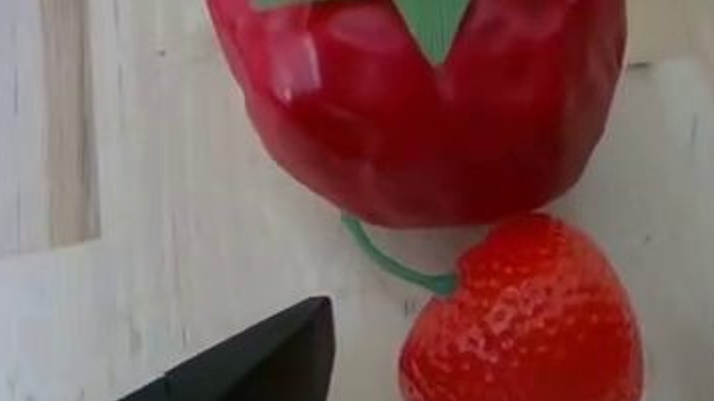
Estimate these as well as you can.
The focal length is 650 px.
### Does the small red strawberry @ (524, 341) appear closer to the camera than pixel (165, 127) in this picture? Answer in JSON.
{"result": true}

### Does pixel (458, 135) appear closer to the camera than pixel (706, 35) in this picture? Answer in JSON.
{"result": true}

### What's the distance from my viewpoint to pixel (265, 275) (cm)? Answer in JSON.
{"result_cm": 13.4}

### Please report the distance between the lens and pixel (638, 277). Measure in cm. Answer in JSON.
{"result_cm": 12.0}

